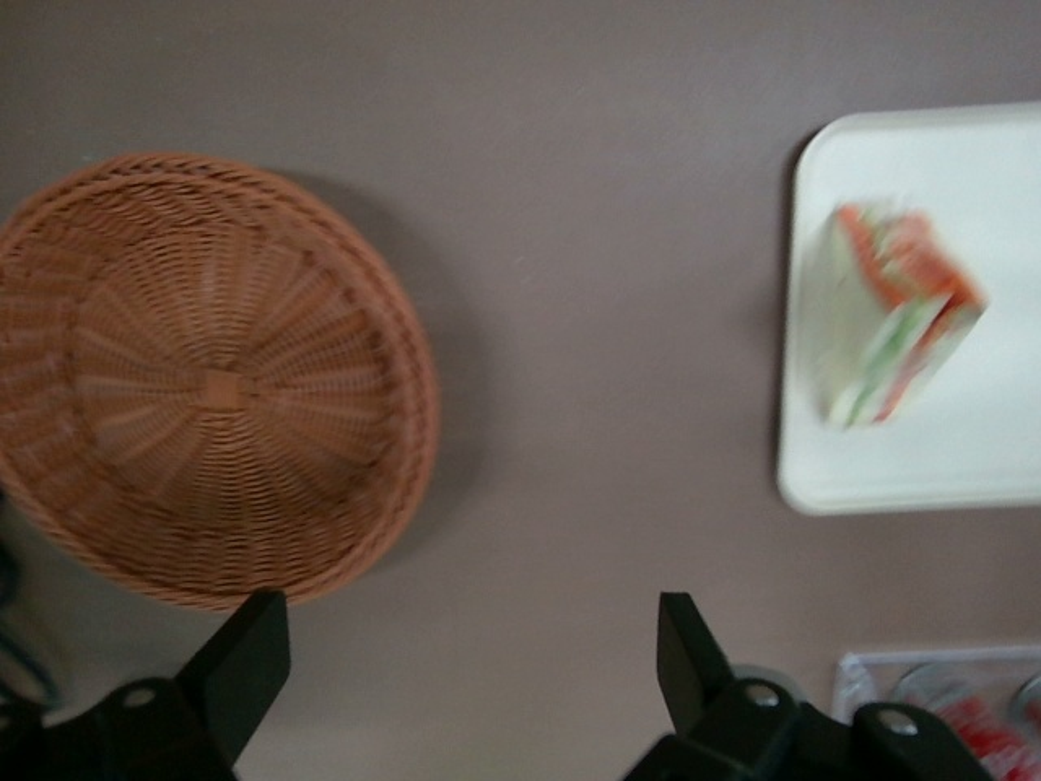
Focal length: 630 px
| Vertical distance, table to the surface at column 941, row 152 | 0.0 inches |
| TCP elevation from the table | 11.2 inches |
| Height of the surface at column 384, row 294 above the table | 2.2 inches |
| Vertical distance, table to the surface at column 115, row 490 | 0.7 inches |
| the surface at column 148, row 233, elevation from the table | 0.7 inches |
